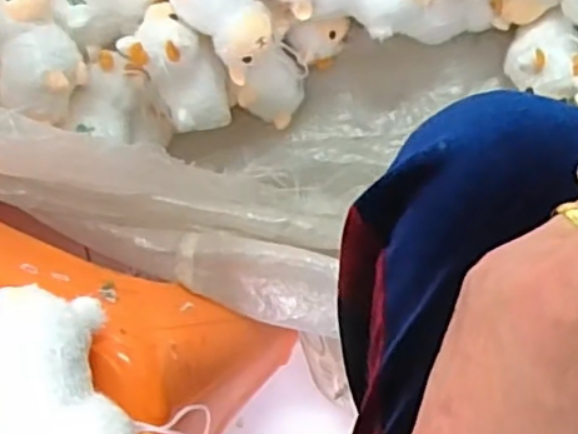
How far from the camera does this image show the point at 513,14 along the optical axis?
0.700m

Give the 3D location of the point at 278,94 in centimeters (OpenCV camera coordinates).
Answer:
(-1.0, -11.8, 73.5)

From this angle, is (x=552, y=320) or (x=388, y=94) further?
(x=388, y=94)

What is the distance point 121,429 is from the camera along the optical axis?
1.345 ft

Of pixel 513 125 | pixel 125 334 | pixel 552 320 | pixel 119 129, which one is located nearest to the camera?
pixel 552 320

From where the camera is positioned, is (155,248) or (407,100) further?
(407,100)

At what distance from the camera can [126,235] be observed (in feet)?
2.068

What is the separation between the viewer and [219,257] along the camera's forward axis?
60.5 centimetres

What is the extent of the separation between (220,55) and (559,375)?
50.6 cm

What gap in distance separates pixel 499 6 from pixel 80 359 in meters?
0.500

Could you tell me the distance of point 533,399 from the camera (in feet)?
0.731

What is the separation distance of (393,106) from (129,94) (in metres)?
0.261

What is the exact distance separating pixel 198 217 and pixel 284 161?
6.00 inches

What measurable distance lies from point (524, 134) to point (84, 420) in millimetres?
270

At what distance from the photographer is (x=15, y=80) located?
0.635m

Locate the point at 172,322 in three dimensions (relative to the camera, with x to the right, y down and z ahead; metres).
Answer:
(-0.082, 0.074, 0.523)

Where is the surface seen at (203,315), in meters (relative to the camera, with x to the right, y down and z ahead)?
(-0.066, 0.076, 0.573)

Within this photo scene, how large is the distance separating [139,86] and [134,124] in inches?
1.50

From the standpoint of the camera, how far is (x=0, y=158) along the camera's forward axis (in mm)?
518

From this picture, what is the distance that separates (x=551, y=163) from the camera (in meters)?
0.295

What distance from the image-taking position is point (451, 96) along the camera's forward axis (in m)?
0.756

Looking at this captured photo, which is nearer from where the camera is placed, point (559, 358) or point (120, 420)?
point (559, 358)

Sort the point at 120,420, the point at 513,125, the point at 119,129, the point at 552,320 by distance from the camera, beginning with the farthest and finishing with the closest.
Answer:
the point at 119,129
the point at 120,420
the point at 513,125
the point at 552,320
